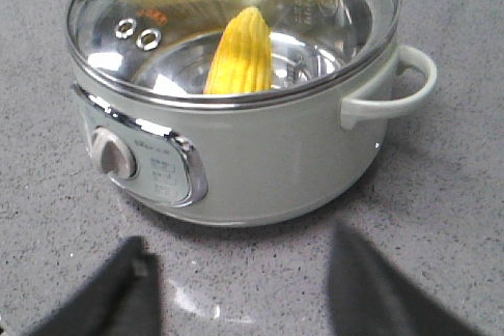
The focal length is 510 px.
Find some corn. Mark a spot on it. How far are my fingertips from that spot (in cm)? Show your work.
Where the fingertips would meet: pixel (244, 270), depth ≈ 11.7 cm
Corn: pixel (240, 70), depth ≈ 38.3 cm
Forward = object depth - fingertip depth = 38.3 - 11.7 = 26.6 cm
Right of the fingertips ≈ 0.4 cm
Down from the fingertips ≈ -7.7 cm
Total distance = sqrt(forward^2 + right^2 + down^2) = sqrt(26.6^2 + 0.4^2 + (-7.7)^2) = 27.7 cm
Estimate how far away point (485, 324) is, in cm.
32.8
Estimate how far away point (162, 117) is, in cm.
30.4
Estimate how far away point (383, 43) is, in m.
0.322
